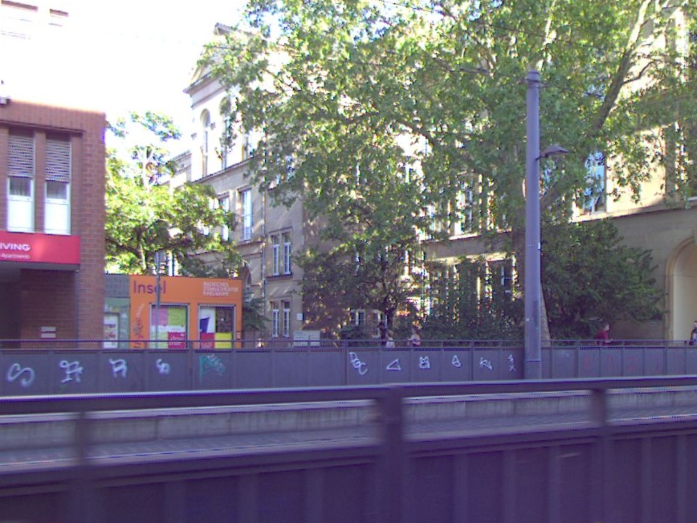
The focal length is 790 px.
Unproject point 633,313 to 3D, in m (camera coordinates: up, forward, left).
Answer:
(-2.02, 31.17, -11.40)

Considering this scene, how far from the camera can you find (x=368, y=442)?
32.0 feet

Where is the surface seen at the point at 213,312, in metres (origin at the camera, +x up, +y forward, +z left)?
(-1.66, 26.22, 4.44)

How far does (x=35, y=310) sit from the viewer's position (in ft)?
75.6

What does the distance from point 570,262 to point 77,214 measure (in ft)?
62.8

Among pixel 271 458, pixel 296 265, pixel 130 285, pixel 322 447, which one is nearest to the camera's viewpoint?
pixel 271 458

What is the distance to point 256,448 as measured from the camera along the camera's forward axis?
9.19 meters

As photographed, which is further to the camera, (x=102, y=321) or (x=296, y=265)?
(x=296, y=265)

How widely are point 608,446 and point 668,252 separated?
24.6 metres

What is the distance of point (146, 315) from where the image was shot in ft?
81.6

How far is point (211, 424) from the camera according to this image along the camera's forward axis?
34.5 ft

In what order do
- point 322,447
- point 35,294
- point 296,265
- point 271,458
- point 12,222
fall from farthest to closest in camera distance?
1. point 296,265
2. point 35,294
3. point 12,222
4. point 322,447
5. point 271,458

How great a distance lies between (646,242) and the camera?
3271 cm

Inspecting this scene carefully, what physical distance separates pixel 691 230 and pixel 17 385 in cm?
2676

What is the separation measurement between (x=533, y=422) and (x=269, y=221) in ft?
111

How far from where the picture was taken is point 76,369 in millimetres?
11903

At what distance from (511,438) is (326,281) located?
27637 mm

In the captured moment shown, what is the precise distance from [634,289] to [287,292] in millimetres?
18306

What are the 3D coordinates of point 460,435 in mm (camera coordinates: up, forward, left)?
(-2208, 10298, -1486)

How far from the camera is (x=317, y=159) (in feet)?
69.1

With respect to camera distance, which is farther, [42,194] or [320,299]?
[320,299]

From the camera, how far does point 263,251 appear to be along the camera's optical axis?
1765 inches

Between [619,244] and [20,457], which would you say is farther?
[619,244]
